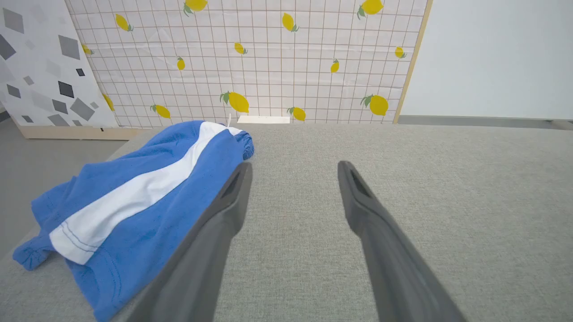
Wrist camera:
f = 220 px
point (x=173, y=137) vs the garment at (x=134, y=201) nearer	the garment at (x=134, y=201)
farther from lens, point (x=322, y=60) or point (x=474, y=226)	point (x=322, y=60)
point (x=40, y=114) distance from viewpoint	98.6 cm
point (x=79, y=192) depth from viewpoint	19.3 cm
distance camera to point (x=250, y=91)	90.3 cm
